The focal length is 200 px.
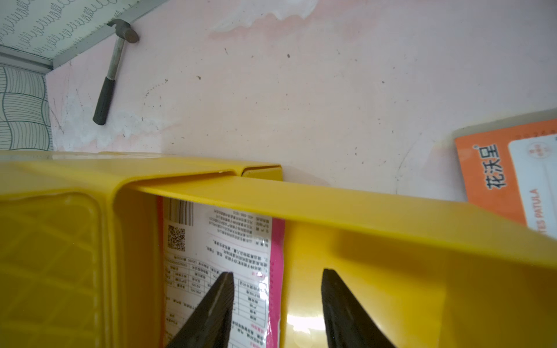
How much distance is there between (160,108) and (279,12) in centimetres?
20.0

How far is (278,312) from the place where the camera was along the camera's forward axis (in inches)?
4.80

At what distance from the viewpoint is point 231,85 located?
0.22 m

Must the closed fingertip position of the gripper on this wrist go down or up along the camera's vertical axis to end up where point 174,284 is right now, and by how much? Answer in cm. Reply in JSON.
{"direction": "down", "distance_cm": 2.9}

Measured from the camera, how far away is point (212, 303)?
2.85 inches

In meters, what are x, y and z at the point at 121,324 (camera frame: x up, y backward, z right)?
(-0.053, -0.073, -0.058)

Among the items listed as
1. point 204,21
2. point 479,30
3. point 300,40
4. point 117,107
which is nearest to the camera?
point 479,30

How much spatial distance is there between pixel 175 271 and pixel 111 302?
0.272 ft

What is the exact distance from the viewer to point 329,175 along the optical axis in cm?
18.1

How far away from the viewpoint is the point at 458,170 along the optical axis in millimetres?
142

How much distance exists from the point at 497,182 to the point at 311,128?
13.3 cm

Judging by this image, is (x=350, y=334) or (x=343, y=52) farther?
(x=343, y=52)

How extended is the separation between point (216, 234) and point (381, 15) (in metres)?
0.20

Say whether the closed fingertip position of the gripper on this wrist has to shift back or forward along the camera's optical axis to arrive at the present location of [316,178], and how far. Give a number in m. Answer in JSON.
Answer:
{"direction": "forward", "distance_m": 0.092}

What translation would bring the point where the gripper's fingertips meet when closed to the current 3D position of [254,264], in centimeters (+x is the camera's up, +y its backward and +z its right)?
(-0.2, -2.3, -1.3)

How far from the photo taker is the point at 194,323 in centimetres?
6.5

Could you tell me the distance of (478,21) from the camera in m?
0.13

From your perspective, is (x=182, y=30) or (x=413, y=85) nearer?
(x=413, y=85)

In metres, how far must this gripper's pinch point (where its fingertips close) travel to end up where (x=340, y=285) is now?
0.03

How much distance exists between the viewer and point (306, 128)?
18.9cm

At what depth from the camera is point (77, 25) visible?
0.36 m

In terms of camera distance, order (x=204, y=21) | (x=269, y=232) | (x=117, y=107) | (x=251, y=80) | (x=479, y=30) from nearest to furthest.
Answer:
(x=269, y=232) → (x=479, y=30) → (x=251, y=80) → (x=204, y=21) → (x=117, y=107)

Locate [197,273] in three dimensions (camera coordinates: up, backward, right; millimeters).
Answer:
(-68, -139, -56)

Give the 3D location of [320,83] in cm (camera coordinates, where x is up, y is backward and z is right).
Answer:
(7.5, -18.0, 4.1)

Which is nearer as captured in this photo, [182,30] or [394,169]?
[394,169]

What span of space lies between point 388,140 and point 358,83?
0.05 meters

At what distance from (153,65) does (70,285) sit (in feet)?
1.00
